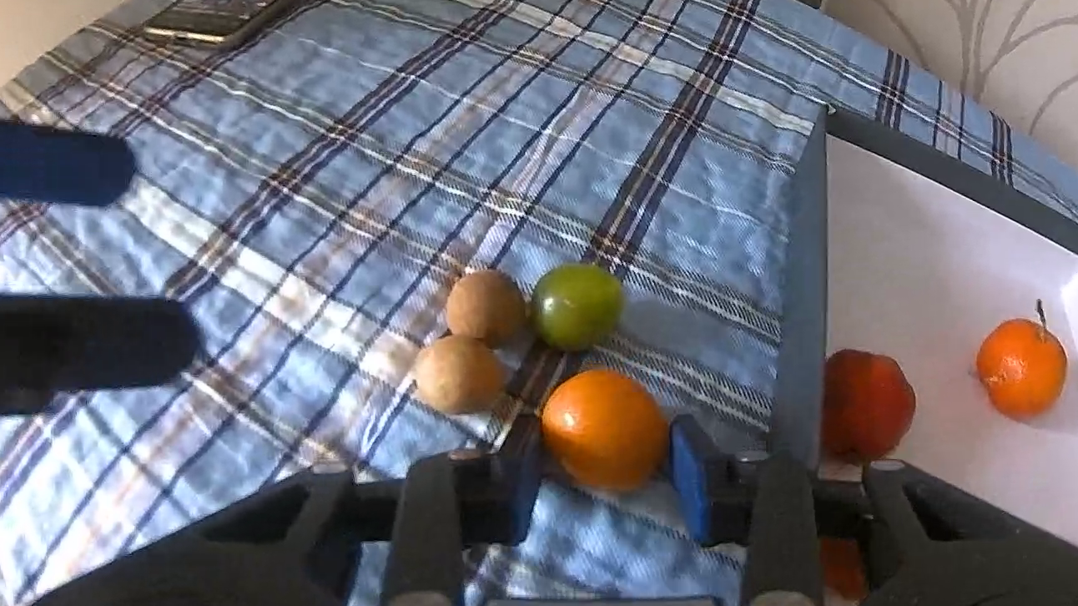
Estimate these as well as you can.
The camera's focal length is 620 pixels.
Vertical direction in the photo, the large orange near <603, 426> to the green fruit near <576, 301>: up.
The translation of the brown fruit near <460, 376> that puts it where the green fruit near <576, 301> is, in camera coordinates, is 3cm right, 2cm up and 2cm forward.
